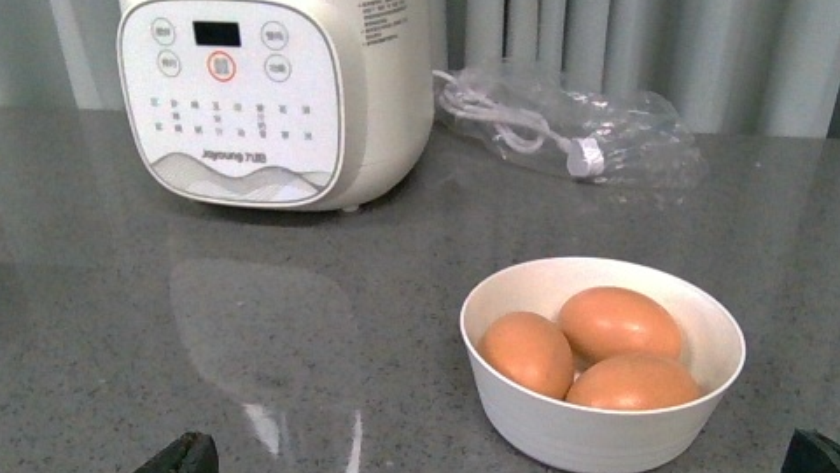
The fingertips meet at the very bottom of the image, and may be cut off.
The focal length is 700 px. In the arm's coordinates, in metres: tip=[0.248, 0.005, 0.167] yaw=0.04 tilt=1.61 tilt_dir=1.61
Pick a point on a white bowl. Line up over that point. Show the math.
White bowl: pixel (604, 428)
Where the gripper would land: below the picture
Error right in the picture: about 0.054 m
Error up in the picture: about 0.126 m
Picture right, in the arm's axes = (cos(yaw), sin(yaw)) = (cos(0.04), sin(0.04)) = (0.999, 0.040)
Picture up, in the arm's axes = (-sin(yaw), cos(yaw)) = (-0.040, 0.999)
Move = error right * picture right + error up * picture up = 0.054 * (0.999, 0.040) + 0.126 * (-0.040, 0.999) = (0.049, 0.128) m
New position = tip + move = (0.248, 0.005) + (0.049, 0.128) = (0.297, 0.133) m
Distance to move = sqrt(0.049^2 + 0.128^2) = 0.137 m
Lined up already (within 0.02 m)? 0.137 >= 0.02, so no
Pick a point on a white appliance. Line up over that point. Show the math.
White appliance: pixel (275, 67)
Where the gripper would land: below the picture
Error right in the picture: about -0.101 m
Error up in the picture: about 0.357 m
Picture right, in the arm's axes = (cos(yaw), sin(yaw)) = (cos(0.04), sin(0.04)) = (0.999, 0.040)
Picture up, in the arm's axes = (-sin(yaw), cos(yaw)) = (-0.040, 0.999)
Move = error right * picture right + error up * picture up = -0.101 * (0.999, 0.040) + 0.357 * (-0.040, 0.999) = (-0.115, 0.353) m
New position = tip + move = (0.248, 0.005) + (-0.115, 0.353) = (0.133, 0.358) m
Distance to move = sqrt((-0.115)^2 + 0.353^2) = 0.371 m
Lined up already (within 0.02 m)? 0.371 >= 0.02, so no
